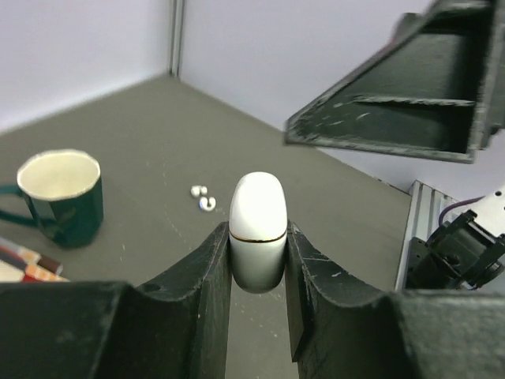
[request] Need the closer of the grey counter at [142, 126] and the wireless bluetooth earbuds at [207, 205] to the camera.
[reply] the wireless bluetooth earbuds
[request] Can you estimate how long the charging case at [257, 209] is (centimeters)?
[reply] approximately 4.9 centimeters
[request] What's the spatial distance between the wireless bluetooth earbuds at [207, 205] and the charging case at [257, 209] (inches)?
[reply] approximately 16.5 inches
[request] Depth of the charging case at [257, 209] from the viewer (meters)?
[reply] approximately 0.113 meters
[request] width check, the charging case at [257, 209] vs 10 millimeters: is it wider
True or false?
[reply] true
